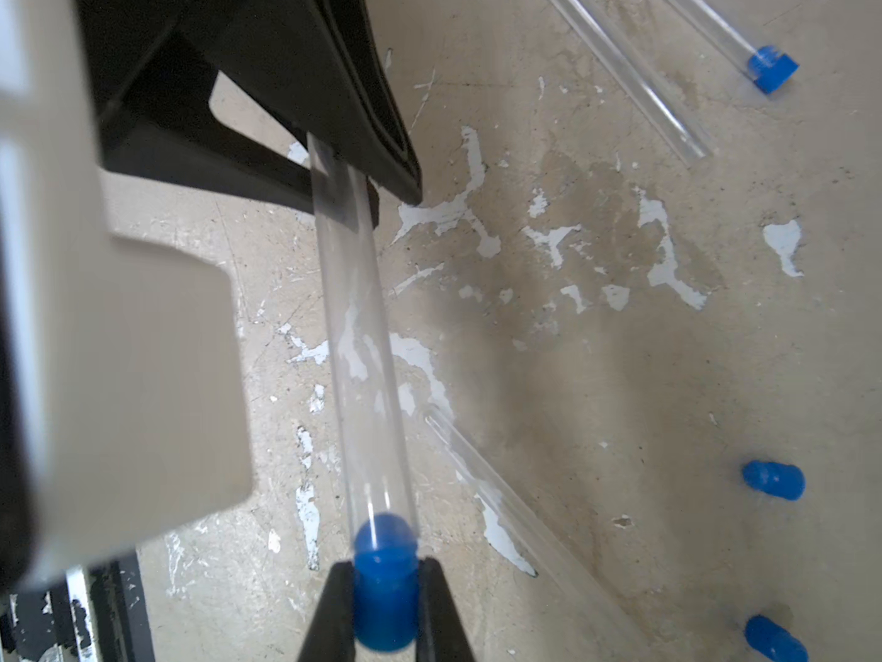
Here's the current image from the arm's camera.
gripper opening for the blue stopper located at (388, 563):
13 mm
